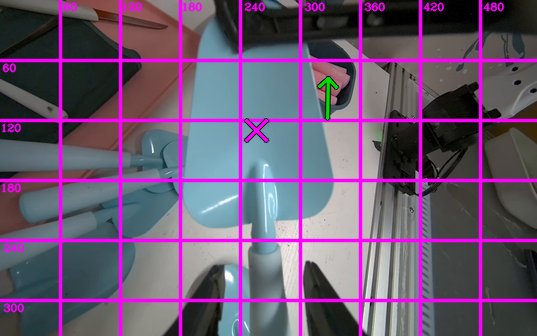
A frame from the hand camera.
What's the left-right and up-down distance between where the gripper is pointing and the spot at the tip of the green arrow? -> 11.4cm to the right and 6.2cm up, then it's aligned.
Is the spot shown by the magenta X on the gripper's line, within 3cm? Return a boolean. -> false
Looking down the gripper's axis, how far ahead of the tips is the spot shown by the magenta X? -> Roughly 2.2cm.
